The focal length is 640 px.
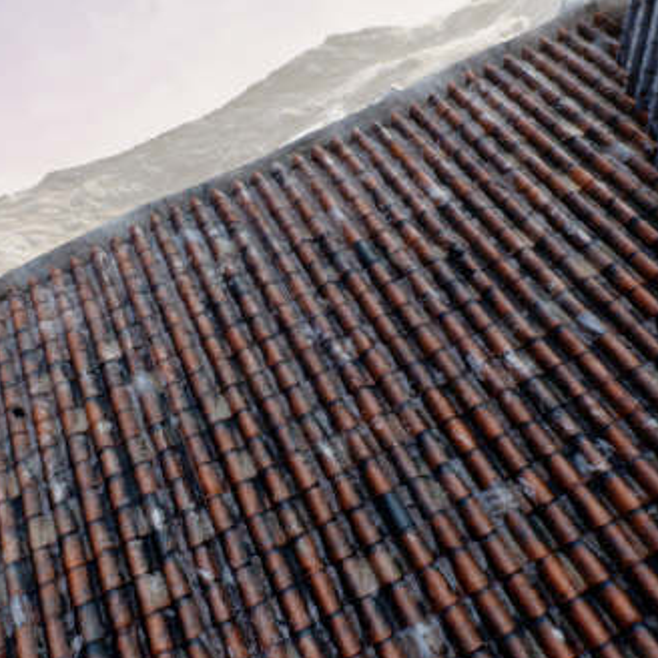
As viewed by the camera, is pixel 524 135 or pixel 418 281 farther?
pixel 524 135

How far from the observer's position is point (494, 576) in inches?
141

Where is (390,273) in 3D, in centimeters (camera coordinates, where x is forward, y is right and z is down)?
(469, 42, -41)

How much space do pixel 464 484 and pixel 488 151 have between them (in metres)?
2.69

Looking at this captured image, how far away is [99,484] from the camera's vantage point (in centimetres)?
410

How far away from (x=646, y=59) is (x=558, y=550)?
380cm

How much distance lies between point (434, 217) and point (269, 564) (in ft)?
8.93

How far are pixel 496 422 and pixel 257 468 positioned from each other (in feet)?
4.82

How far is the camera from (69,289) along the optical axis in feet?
16.4

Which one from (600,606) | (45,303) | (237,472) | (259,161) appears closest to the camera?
(600,606)

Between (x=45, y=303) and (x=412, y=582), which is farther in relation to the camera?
(x=45, y=303)

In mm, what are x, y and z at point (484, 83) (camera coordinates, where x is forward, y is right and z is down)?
(5635, 1318, -2141)

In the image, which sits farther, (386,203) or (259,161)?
(259,161)

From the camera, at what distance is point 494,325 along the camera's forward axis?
4336 millimetres

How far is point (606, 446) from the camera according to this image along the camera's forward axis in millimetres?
3879

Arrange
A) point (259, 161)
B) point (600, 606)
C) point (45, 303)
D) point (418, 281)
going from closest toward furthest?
point (600, 606) < point (418, 281) < point (45, 303) < point (259, 161)

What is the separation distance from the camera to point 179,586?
367cm

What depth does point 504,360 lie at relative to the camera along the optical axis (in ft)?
13.8

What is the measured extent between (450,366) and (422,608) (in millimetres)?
1435

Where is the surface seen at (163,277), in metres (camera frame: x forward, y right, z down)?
(4.90, -1.31, -0.41)

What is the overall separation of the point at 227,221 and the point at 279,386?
157 centimetres

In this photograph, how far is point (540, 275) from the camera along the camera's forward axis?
14.8 ft

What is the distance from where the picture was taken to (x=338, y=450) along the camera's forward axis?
4036 millimetres
